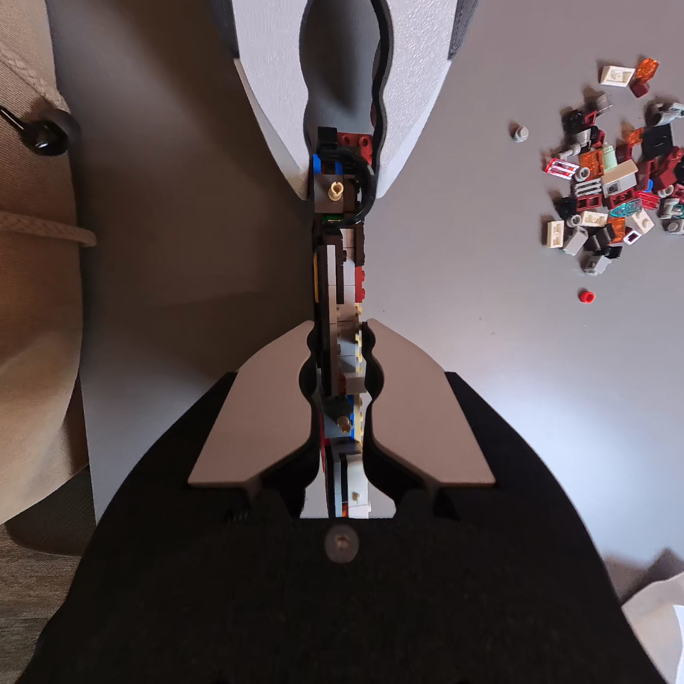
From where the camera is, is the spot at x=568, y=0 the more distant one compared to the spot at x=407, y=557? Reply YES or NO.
YES.

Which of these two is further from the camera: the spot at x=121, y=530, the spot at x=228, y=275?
The spot at x=228, y=275.

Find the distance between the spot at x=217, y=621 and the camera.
0.041 meters.

